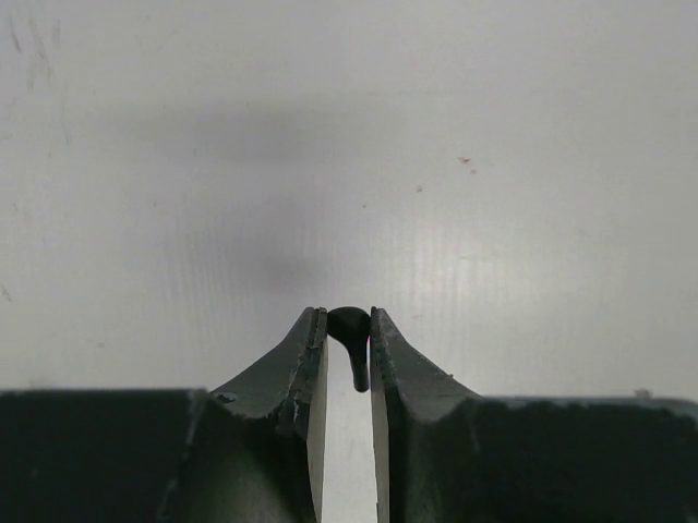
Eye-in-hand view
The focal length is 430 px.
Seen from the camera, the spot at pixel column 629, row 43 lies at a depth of 21.6 cm.
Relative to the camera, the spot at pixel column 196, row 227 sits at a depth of 21.8 cm.
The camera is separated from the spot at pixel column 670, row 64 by 21.7 cm.
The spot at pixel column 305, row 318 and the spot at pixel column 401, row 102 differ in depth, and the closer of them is the spot at pixel column 305, row 318.
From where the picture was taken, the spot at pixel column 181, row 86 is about 21.1 cm away.
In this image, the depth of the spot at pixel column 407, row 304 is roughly 22.5 cm.
